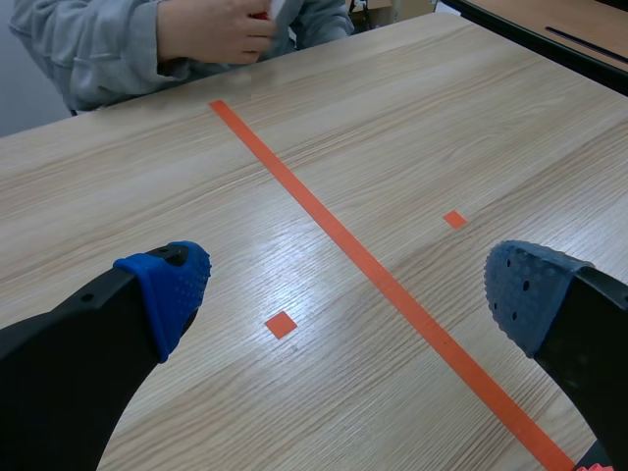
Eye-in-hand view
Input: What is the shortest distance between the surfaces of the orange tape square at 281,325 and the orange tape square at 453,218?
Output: 192 mm
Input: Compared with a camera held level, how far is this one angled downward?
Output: 53 deg
